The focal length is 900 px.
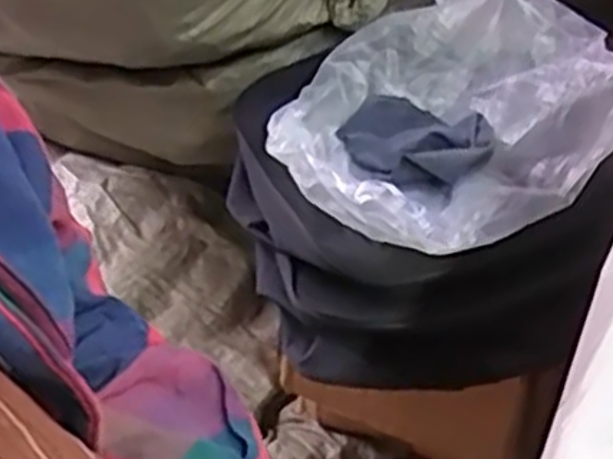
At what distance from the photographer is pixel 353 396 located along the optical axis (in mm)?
1116

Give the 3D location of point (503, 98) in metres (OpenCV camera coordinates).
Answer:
(0.229, -0.153, 1.055)

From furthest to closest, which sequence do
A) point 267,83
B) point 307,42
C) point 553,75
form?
point 307,42 > point 267,83 > point 553,75

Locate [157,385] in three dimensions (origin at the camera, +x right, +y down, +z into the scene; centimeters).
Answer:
(-5.6, 5.8, 34.0)

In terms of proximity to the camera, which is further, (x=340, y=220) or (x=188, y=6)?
(x=188, y=6)

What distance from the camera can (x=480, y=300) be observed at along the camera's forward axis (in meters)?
0.934

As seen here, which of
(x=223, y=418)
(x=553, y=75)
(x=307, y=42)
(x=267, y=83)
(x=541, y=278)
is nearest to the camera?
(x=223, y=418)

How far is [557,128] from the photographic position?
0.993 m

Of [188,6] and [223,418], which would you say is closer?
[223,418]

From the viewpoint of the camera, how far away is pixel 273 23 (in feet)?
3.996

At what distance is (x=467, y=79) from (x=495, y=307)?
0.318 meters

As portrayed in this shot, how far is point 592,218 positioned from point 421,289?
0.194 m

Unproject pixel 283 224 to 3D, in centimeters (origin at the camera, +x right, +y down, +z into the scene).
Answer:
(-2.5, -0.6, 98.3)

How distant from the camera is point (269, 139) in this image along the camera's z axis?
40.57 inches

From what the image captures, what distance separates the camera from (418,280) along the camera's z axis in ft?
3.079

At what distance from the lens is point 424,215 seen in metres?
0.939

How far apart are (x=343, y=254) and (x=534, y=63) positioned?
0.356 m

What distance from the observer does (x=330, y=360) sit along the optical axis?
38.11 inches

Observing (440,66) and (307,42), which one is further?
(307,42)

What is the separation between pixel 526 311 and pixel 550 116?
22.4cm

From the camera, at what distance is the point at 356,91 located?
109.8cm

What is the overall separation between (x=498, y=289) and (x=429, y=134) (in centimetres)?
20.6

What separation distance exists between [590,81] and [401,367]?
375 mm
